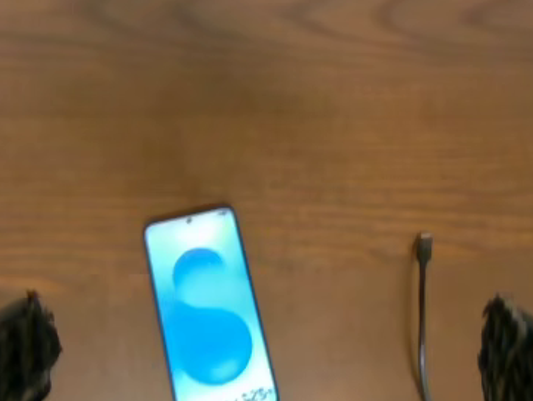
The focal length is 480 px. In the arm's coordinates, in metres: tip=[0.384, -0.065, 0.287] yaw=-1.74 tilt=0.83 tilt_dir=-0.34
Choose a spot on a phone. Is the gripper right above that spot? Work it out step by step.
Phone: at (208, 314)
Spot straight below the gripper: (201, 337)
Offset right in the picture ≈ 0.004 m
Offset up in the picture ≈ 0.016 m
Picture right, in the arm's axes = (cos(yaw), sin(yaw)) = (cos(-1.74), sin(-1.74)) = (-0.168, -0.986)
Picture up, in the arm's axes = (-sin(yaw), cos(yaw)) = (0.986, -0.168)
Move = offset right * picture right + offset up * picture up = 0.004 * (-0.168, -0.986) + 0.016 * (0.986, -0.168) = (0.015, -0.007) m
Goal = tip + move = (0.384, -0.065) + (0.015, -0.007) = (0.399, -0.072) m
Length of the move = sqrt(0.015^2 + (-0.007)^2) = 0.017 m
Lined up (within 0.02 m)? 0.017 < 0.02, so yes
